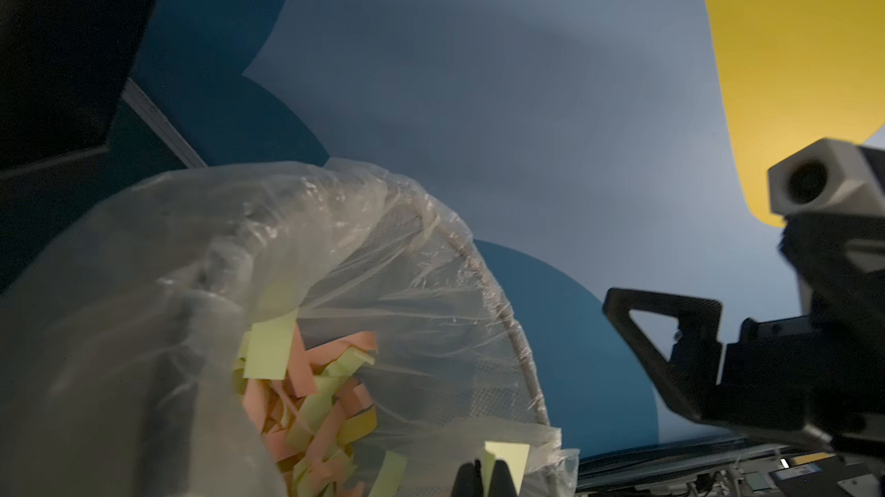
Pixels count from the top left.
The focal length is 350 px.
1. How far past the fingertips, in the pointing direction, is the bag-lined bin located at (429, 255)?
Around 14.3 centimeters to go.
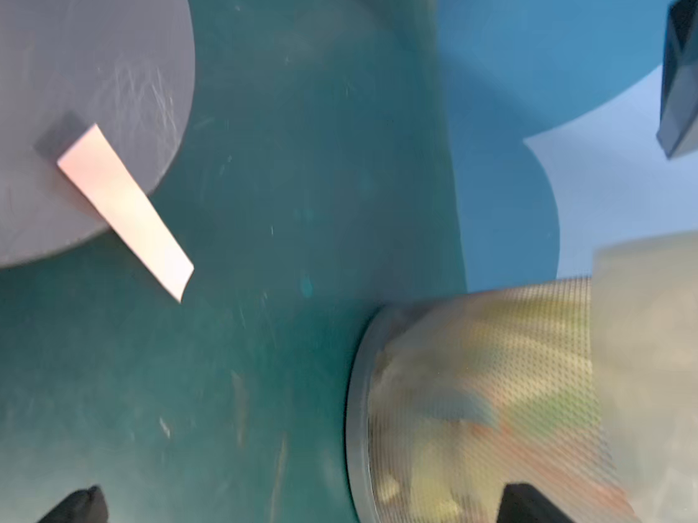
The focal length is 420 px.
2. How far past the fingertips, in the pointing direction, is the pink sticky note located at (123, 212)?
Around 8.4 centimeters to go.
